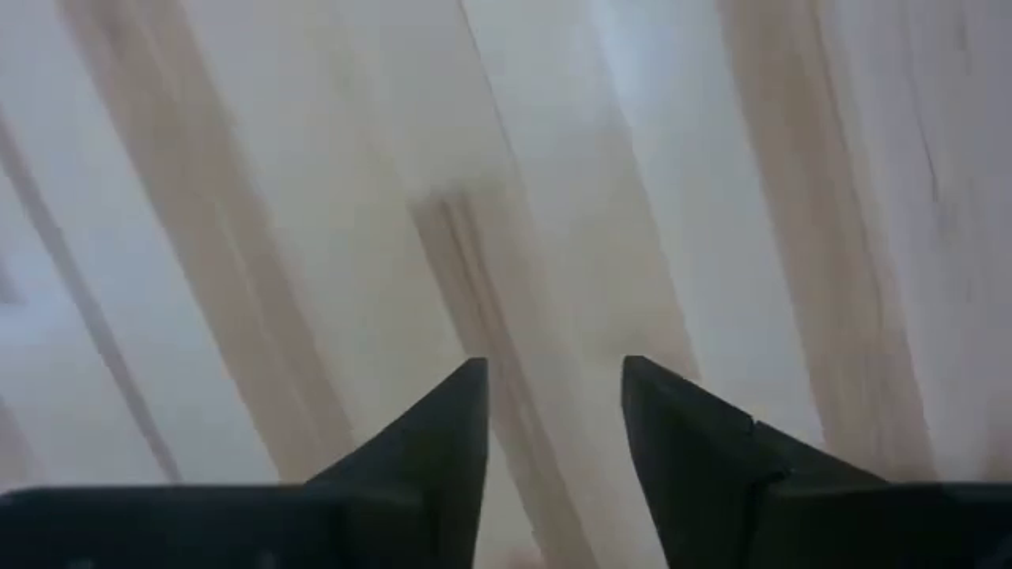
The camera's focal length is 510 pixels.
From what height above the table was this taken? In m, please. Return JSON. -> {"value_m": 0.199}
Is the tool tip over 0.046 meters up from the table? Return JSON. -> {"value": true}
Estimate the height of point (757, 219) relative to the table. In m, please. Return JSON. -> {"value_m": 0.000}
